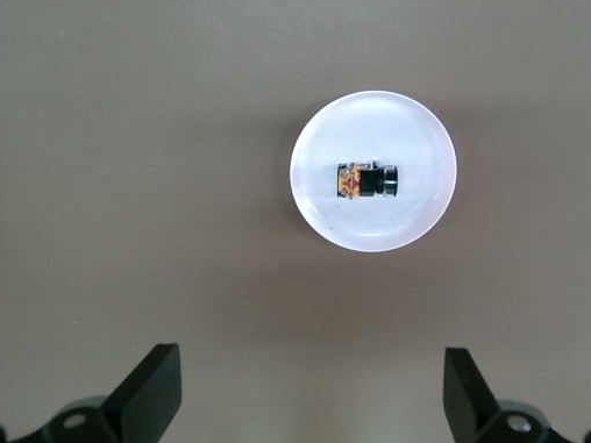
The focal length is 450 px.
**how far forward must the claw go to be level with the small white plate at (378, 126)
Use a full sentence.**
Along the gripper's pointing direction, the small white plate at (378, 126) lies ahead of the fingertips by 35.0 cm.

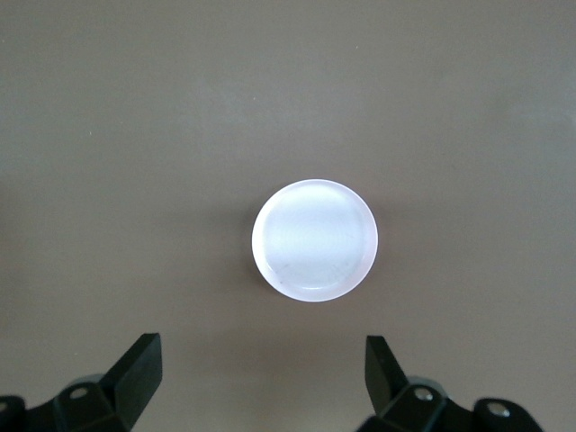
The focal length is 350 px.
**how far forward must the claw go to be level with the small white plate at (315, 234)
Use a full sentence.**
Along the gripper's pointing direction, the small white plate at (315, 234) lies ahead of the fingertips by 36.5 cm.

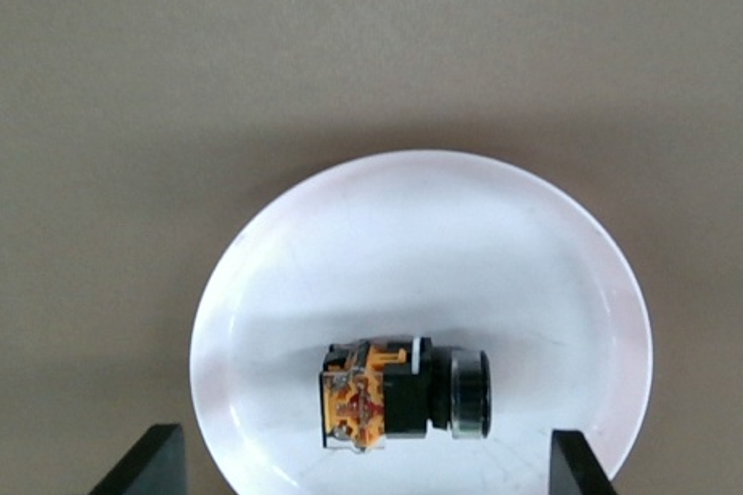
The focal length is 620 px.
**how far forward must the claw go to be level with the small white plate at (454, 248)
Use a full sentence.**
Along the gripper's pointing direction, the small white plate at (454, 248) lies ahead of the fingertips by 9.7 cm.

